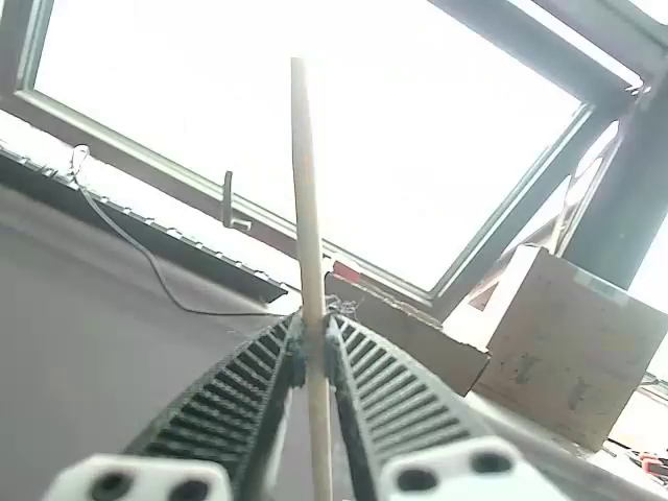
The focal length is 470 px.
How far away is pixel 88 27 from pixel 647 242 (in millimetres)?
838

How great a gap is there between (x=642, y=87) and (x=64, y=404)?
0.788 m

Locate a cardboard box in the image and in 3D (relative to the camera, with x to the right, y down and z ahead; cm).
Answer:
[569, 350], at (26.6, 11.2, 53.5)

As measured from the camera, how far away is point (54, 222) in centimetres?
40.5

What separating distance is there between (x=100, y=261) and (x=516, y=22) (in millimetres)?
609

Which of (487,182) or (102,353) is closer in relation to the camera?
(102,353)

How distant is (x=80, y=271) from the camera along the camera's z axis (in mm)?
429

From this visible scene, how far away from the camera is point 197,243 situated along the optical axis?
0.412m

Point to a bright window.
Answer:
[418,137]

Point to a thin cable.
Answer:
(137, 247)

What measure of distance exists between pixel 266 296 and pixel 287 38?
0.441 meters

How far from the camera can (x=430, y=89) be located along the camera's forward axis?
2.345 feet

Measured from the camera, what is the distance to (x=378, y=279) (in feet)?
2.634

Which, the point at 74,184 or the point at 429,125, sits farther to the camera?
the point at 429,125

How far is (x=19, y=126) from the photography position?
0.703m

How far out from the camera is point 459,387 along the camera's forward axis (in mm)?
453

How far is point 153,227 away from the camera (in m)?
0.400

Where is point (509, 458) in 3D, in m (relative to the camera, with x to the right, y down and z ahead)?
(0.028, 0.033, 0.075)

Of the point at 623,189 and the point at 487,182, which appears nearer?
the point at 623,189

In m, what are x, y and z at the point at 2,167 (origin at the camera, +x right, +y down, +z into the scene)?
(-0.272, -0.068, 0.388)
